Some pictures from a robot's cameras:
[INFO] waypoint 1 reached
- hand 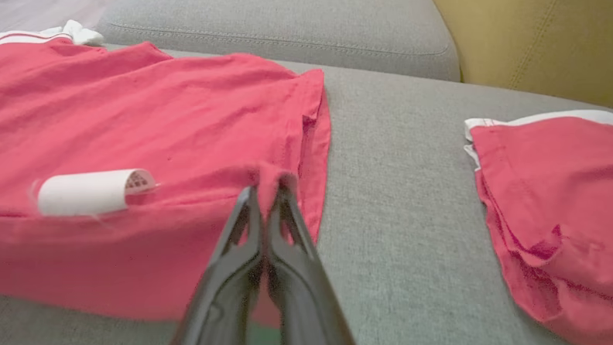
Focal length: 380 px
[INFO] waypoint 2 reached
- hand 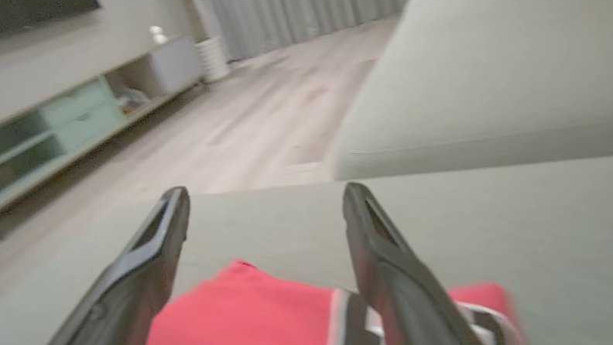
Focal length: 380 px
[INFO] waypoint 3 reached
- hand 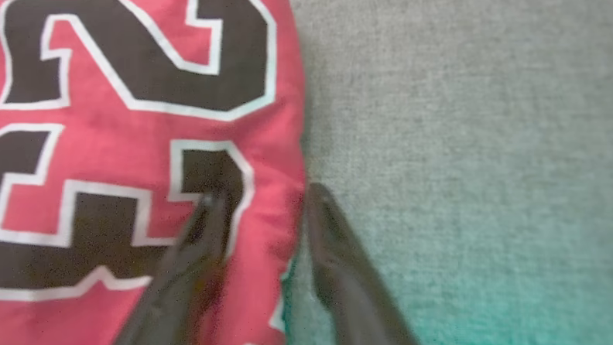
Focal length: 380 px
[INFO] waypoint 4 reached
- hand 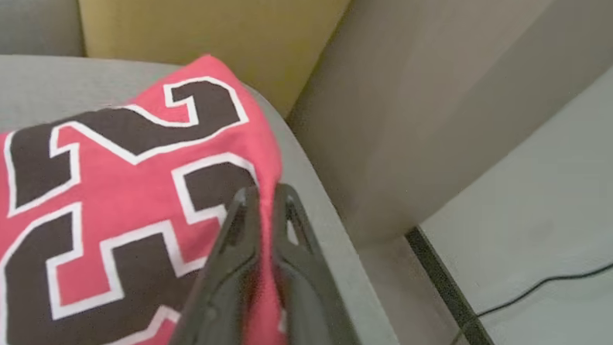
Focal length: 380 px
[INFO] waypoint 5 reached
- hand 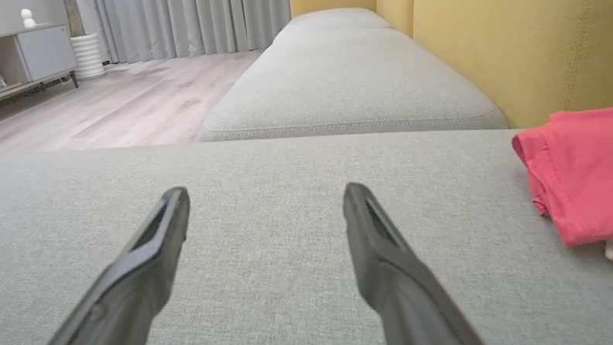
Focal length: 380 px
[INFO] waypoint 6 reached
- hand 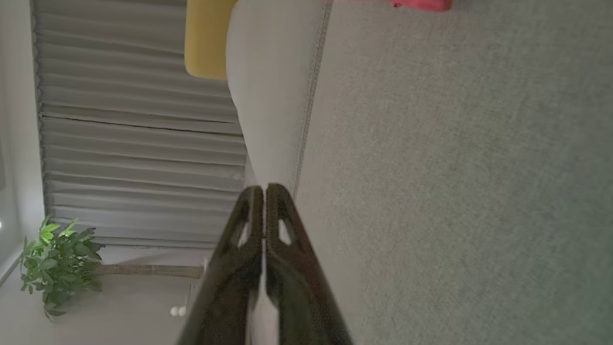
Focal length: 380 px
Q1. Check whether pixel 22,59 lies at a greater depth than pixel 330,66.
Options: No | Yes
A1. Yes

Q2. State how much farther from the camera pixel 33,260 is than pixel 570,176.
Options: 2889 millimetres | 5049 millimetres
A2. 2889 millimetres

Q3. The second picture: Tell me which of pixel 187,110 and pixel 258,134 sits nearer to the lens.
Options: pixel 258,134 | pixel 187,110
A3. pixel 258,134

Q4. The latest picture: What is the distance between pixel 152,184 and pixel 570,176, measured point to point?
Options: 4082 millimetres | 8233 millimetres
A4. 4082 millimetres

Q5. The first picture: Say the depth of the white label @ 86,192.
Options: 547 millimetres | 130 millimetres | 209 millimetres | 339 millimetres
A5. 130 millimetres

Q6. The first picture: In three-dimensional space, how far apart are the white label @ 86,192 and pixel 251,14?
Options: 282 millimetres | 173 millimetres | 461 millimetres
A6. 461 millimetres

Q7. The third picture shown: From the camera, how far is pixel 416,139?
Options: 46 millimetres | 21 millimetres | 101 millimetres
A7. 101 millimetres

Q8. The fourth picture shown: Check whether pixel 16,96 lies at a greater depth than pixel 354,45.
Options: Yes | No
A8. No

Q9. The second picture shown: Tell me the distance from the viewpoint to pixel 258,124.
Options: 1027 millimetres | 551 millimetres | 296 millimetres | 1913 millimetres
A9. 1913 millimetres

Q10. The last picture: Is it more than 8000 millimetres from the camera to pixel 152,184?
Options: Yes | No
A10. No

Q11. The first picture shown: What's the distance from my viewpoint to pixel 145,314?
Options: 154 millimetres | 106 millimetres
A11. 154 millimetres

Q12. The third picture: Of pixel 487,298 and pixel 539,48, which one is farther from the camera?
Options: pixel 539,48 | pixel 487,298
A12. pixel 539,48

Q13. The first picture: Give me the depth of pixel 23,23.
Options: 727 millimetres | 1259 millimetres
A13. 1259 millimetres

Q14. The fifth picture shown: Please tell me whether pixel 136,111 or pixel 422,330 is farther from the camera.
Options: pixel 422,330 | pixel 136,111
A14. pixel 136,111

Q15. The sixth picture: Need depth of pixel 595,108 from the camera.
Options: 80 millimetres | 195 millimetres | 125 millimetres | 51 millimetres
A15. 125 millimetres

